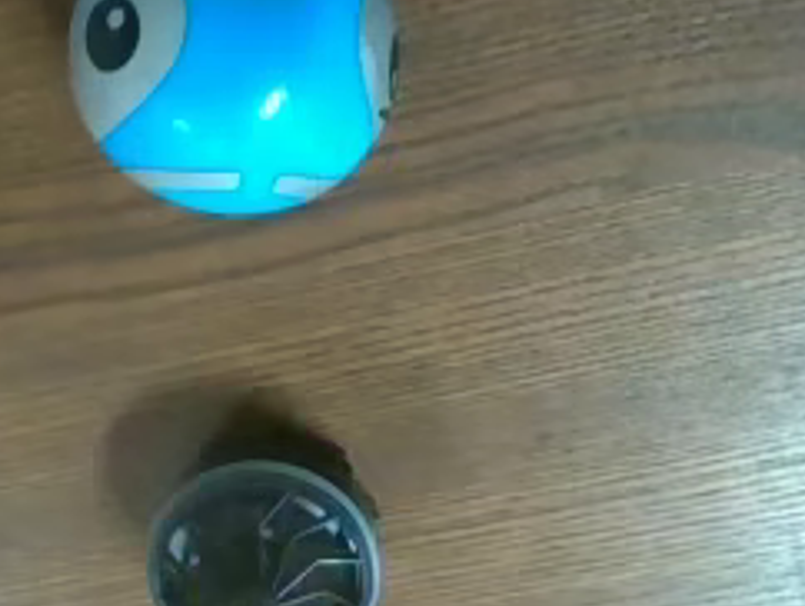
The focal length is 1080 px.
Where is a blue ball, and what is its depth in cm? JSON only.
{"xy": [231, 11], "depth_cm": 17.7}
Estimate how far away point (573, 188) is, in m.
0.24
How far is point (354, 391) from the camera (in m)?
0.25
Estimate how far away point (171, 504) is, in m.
0.24
